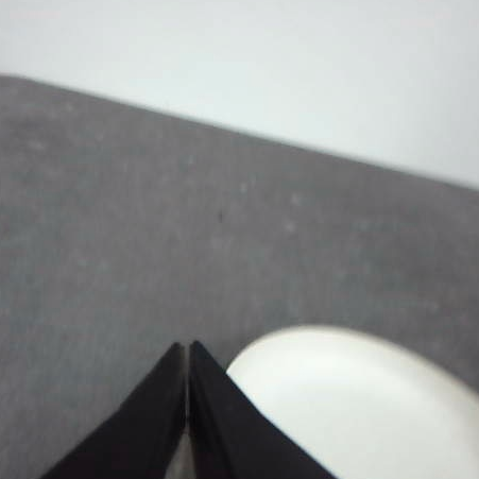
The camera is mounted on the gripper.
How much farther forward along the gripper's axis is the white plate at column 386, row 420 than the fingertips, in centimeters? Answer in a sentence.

It's 15.5 cm.

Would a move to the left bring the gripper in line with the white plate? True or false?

false

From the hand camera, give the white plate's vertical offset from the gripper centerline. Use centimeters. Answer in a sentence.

Go 15.4 cm down.

